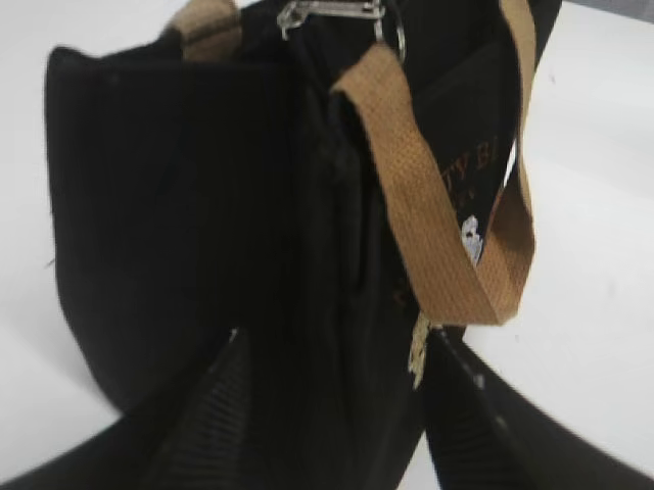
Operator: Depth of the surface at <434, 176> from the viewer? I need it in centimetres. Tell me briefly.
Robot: I'd estimate 16.0 centimetres.
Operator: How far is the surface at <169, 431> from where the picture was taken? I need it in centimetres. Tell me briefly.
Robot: The camera is 7.5 centimetres from the surface at <169, 431>.
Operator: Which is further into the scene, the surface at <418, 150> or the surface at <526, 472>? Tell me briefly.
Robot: Looks like the surface at <418, 150>.
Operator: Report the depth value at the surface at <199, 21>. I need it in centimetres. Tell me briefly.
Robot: Estimated at 15.6 centimetres.
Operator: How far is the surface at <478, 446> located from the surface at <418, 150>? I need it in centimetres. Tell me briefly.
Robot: Straight line: 9.5 centimetres.
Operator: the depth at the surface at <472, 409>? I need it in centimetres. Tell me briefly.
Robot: Around 8.6 centimetres.
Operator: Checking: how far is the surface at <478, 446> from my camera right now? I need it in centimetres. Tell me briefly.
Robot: Around 8.3 centimetres.
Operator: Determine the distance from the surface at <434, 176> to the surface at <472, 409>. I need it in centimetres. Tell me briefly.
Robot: 8.9 centimetres
